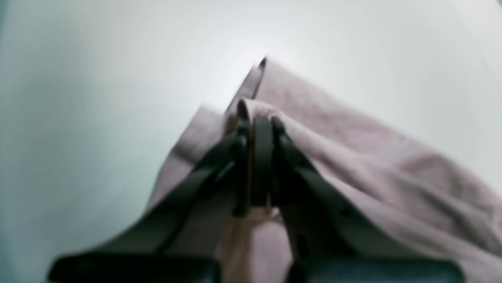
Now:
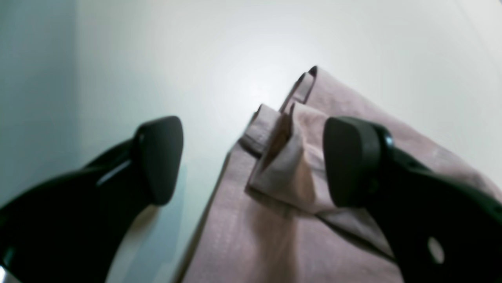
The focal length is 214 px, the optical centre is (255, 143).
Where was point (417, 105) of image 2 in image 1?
[396, 101]
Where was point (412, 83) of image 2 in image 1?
[390, 77]
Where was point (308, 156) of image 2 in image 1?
hidden
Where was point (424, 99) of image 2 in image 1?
[404, 94]
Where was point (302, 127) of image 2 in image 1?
hidden
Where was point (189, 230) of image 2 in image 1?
hidden
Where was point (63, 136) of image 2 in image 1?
out of view
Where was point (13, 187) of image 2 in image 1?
out of view
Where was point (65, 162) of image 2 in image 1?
out of view
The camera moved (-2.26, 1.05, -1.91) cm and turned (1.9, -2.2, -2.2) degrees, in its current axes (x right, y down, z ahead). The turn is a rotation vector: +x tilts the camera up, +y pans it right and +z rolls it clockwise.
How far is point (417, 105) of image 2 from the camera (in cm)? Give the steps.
Match in image 1: (396, 101)
Lens distortion: small
Without the rotation = (396, 101) rotated by (-1.9, 2.2, 2.2) degrees = (409, 113)
Shift in x = 409 − 417 = -8 px, too small to triangulate
Depth by eye ≈ 20.3 cm
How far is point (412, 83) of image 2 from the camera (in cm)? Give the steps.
Match in image 1: (390, 77)
Lens distortion: small
Without the rotation = (390, 77) rotated by (-1.9, 2.2, 2.2) degrees = (403, 89)
Shift in x = 403 − 412 = -9 px, too small to triangulate
Depth by eye ≈ 20.9 cm
